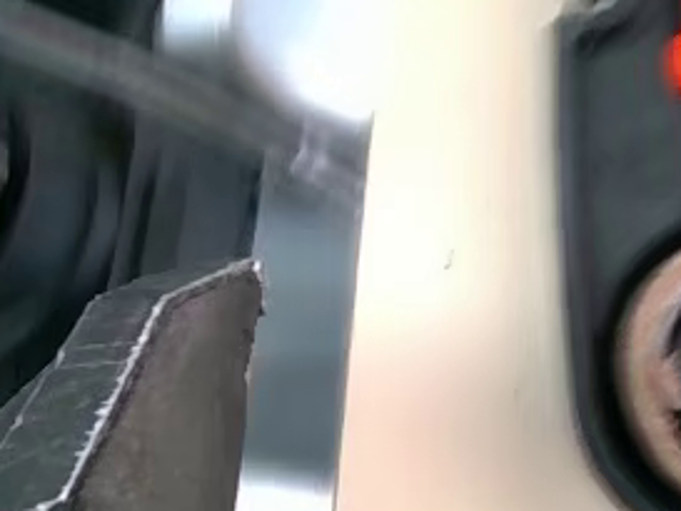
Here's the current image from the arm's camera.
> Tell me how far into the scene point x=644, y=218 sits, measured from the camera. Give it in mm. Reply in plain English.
The depth is 180 mm.
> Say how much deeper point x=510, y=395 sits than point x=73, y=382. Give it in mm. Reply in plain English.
The gap is 128 mm.
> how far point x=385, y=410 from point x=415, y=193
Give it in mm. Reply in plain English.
50 mm or so.
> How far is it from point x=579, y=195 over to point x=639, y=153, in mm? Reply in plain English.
Somewhere around 14 mm.
